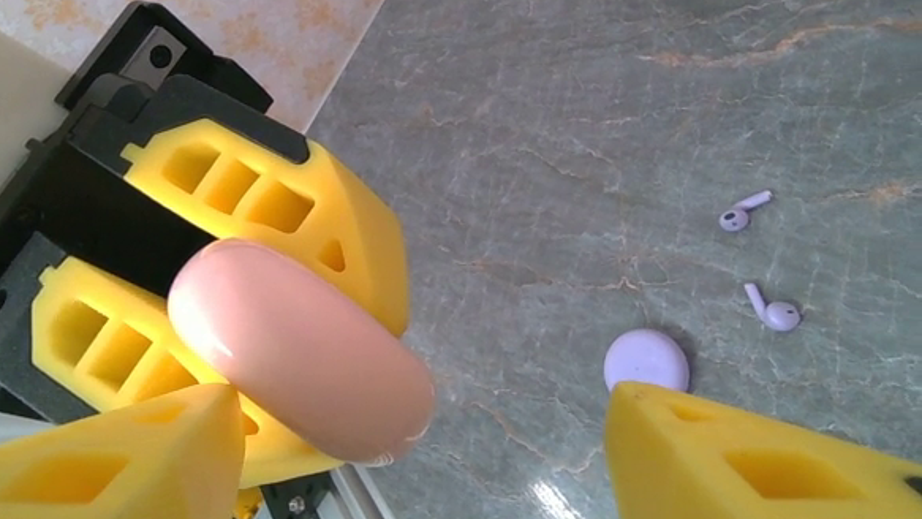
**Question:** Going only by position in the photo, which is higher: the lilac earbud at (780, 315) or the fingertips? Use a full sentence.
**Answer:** The lilac earbud at (780, 315) is higher in the photo.

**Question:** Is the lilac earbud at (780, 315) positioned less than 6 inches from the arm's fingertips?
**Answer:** Nope

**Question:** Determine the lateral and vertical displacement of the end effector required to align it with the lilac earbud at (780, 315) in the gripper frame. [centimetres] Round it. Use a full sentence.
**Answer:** To line the gripper up with the lilac earbud at (780, 315) in its own frame, it should move 19 centimetres to the right and 14 centimetres down.

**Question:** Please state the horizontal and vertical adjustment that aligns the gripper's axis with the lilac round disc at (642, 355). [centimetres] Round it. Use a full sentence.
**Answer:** Aligning the claw with the lilac round disc at (642, 355) in the tool frame takes 13 centimetres to the right and 18 centimetres down.

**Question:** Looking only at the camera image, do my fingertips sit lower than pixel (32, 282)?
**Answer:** Yep.

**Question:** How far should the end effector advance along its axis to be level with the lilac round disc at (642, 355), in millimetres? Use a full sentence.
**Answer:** The forward offset of the lilac round disc at (642, 355) from the gripper's fingertips along the approach axis is 212 millimetres.

